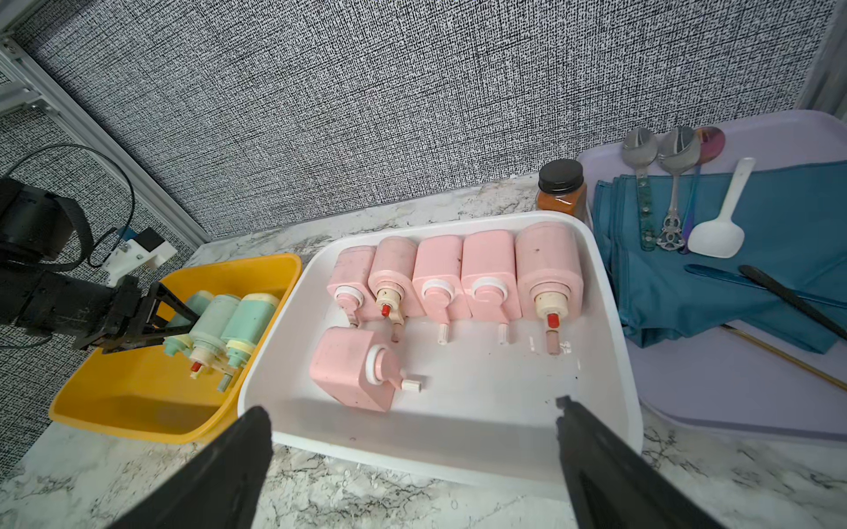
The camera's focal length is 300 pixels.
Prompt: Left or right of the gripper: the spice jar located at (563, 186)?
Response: right

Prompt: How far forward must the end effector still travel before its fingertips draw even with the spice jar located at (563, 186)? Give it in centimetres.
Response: 25

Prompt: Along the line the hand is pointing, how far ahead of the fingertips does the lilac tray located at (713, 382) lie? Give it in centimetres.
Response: 11

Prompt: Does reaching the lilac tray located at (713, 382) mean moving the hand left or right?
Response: right

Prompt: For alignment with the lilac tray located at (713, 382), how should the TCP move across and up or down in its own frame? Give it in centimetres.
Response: 24 to the right and 11 down

